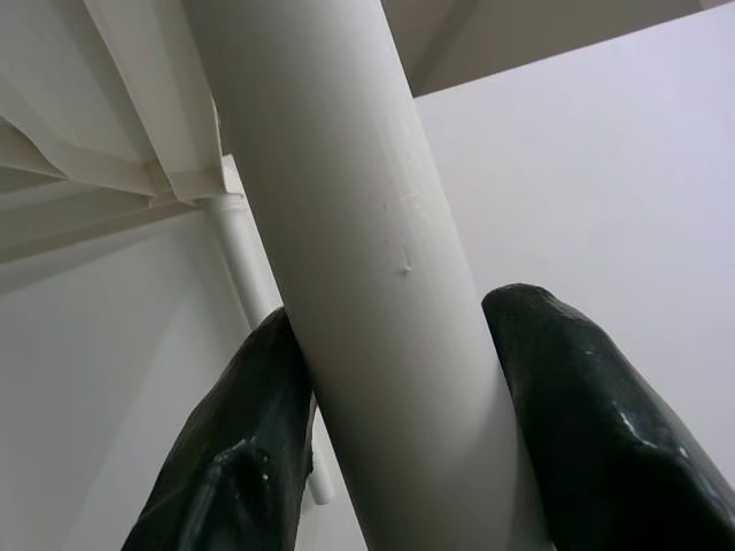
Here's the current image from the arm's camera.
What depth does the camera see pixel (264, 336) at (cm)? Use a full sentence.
Measured from the camera, pixel (264, 336) is 7.6 centimeters away.
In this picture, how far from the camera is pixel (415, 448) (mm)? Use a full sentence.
Seen from the camera, pixel (415, 448) lies at a depth of 66 millimeters.
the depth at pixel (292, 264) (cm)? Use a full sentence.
The distance between the lens and pixel (292, 264) is 7.0 centimeters.
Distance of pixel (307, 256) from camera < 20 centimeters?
Yep.
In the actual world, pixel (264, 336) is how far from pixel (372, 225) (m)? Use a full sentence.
Pixel (264, 336) and pixel (372, 225) are 0.026 meters apart.
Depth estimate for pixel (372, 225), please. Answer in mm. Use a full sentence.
In camera coordinates, pixel (372, 225) has a depth of 66 millimeters.
